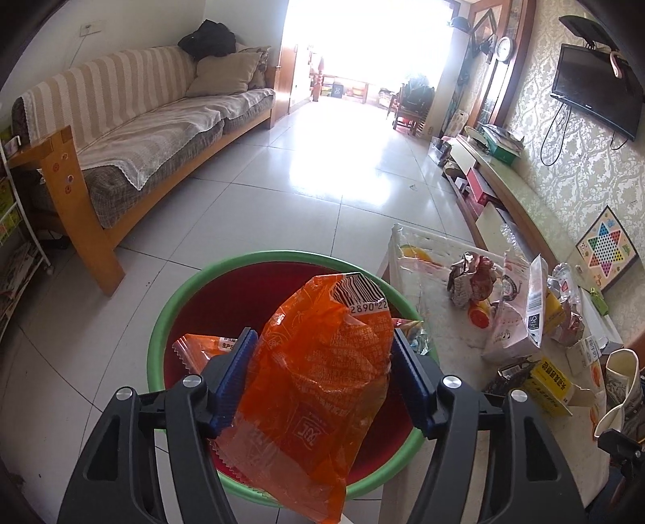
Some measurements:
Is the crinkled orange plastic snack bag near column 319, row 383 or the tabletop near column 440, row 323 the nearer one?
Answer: The crinkled orange plastic snack bag.
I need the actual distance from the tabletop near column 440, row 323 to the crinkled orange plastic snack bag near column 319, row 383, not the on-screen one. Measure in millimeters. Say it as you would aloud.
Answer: Two hundred twenty-nine millimetres.
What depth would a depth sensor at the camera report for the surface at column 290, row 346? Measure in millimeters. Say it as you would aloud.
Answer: Ninety-five millimetres.
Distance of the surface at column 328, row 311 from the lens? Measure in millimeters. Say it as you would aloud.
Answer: Ninety-seven millimetres.
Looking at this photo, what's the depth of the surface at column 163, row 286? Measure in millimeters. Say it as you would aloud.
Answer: Seven hundred nineteen millimetres.
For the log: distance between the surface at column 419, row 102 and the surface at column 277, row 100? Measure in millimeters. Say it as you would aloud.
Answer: One thousand seven hundred twenty millimetres.
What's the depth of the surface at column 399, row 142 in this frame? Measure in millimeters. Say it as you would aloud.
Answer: Two thousand two hundred thirty-nine millimetres.
